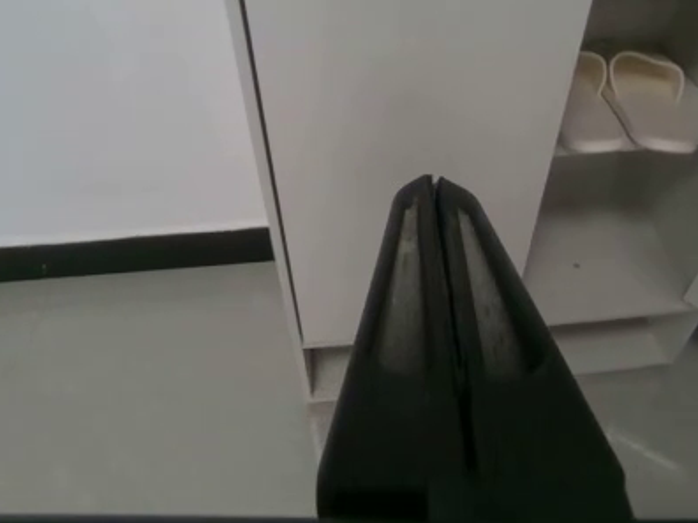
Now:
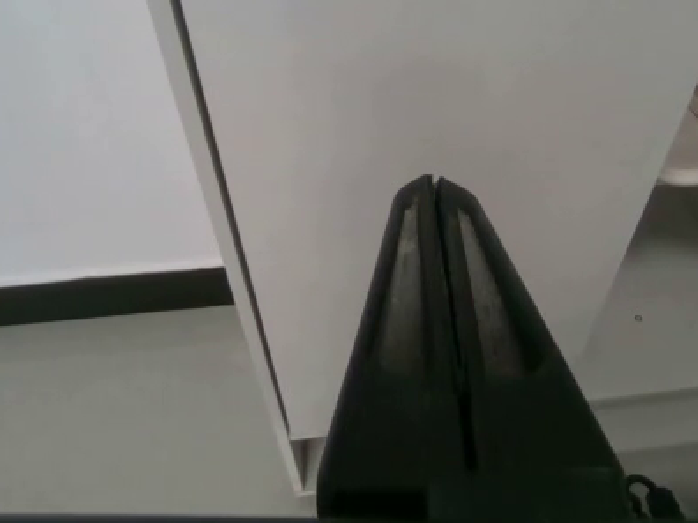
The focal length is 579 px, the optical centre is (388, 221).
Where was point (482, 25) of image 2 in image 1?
[435, 43]
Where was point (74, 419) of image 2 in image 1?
[128, 348]
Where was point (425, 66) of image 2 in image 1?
[402, 67]
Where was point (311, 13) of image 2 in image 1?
[336, 36]
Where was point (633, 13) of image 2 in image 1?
[526, 36]
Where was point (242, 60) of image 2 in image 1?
[296, 63]
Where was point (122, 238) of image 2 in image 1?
[167, 203]
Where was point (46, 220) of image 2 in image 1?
[108, 187]
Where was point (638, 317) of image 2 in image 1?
[577, 264]
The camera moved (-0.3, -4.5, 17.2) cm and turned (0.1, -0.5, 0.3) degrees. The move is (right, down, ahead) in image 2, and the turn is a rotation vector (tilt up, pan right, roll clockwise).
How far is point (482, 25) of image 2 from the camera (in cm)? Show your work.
Same point in image 1: (435, 43)
Lens distortion: small
With the camera's turn undone = (435, 43) rotated by (-0.1, 0.5, -0.3) degrees = (439, 44)
Parallax in x = 439 - 482 = -43 px
Pixels from centre = 439 - 388 = 51 px
Depth = (focal length × move right - pixels from centre × move ahead) / parallax = (579 × (-0.3) - 51 × 17.2) / (-43) = (-173.7 - 877.2) / (-43) = -1050.9 / (-43) = 24.4 cm
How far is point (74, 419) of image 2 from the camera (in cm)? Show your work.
Same point in image 1: (128, 348)
Lens distortion: small
With the camera's turn undone = (128, 348) rotated by (-0.1, 0.5, -0.3) degrees = (135, 350)
Parallax in y = 350 - 419 = -69 px
Pixels from centre = 350 - 221 = 129 px
Depth = (focal length × move down - pixels from centre × move ahead) / parallax = (579 × (-4.5) - 129 × 17.2) / (-69) = (-2605.5 - 2218.8) / (-69) = -4824.3 / (-69) = 69.9 cm
